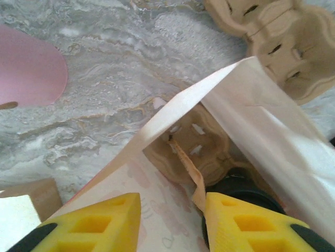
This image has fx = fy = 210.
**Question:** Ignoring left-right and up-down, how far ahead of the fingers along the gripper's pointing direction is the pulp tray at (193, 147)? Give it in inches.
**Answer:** 8.3 in

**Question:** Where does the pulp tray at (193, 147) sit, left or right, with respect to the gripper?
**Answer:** right

